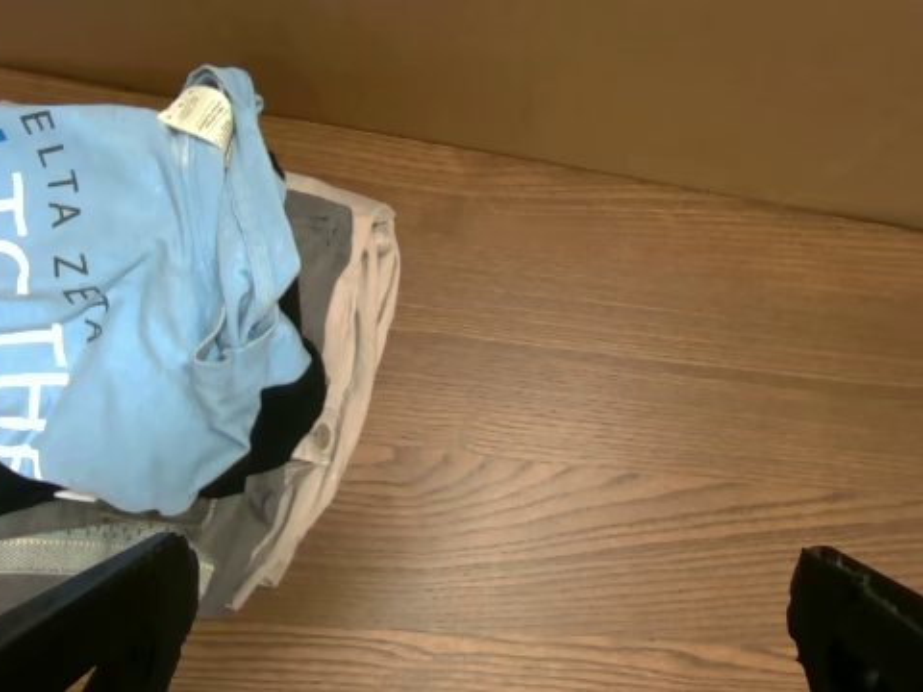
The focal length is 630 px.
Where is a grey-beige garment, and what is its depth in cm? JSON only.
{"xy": [4, 556], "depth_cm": 35.2}
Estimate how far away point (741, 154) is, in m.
0.505
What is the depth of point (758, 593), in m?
0.475
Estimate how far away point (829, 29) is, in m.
0.370
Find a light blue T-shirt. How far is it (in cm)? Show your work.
Position in the image: (91, 339)
Edges: (94, 106), (94, 493)
Size in the image = 493 - 106 = 387 px
Actual size ≈ 18.7 cm
Distance = focal length × actual size / size in the image = 630 × 18.7 / 387 = 30.4 cm
